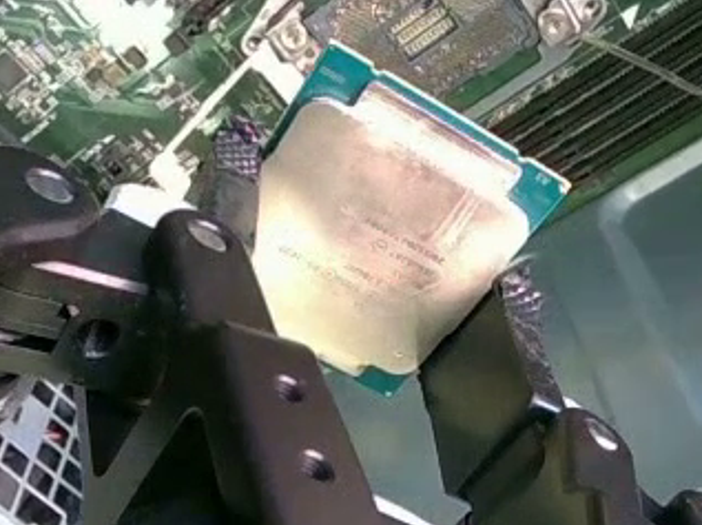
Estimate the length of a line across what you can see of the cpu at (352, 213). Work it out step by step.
Real span ≈ 4.2 cm
Endpoints: (264, 159), (482, 293)
Span in the image = √((482 - 264)² + (293 - 159)²) = 256 px
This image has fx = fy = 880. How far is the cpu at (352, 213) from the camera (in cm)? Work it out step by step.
Distance from the camera = focal length × real span / span in the image = 880 × 4.2 / 256 = 14.4 cm
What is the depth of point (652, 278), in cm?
27.8
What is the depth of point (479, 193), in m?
0.137
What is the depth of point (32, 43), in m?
0.293
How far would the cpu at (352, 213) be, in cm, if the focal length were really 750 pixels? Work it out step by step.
Distance from the camera = focal length × real span / span in the image = 750 × 4.2 / 256 = 12.3 cm
